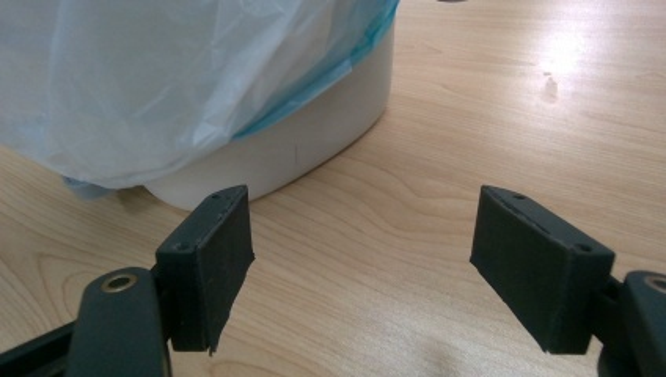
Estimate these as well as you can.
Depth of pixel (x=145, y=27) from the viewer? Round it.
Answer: about 10cm
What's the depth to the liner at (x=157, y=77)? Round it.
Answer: about 11cm
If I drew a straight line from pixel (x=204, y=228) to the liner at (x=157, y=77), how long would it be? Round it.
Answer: about 7cm
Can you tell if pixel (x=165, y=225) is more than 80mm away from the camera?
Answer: yes
